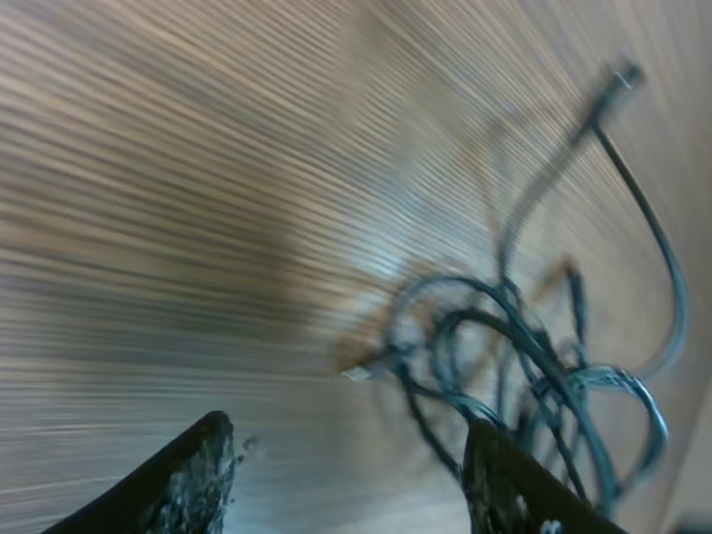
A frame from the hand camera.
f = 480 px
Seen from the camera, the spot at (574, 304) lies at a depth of 12 in.
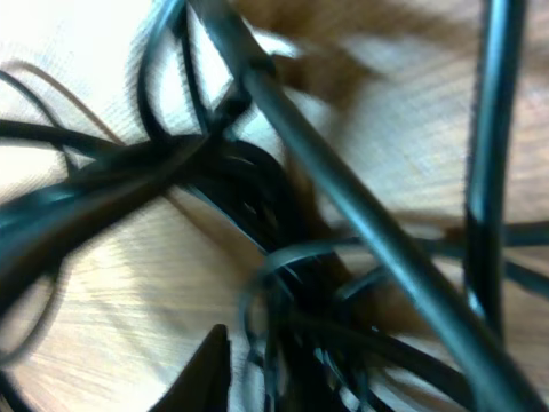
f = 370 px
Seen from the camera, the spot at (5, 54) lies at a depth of 6 in.
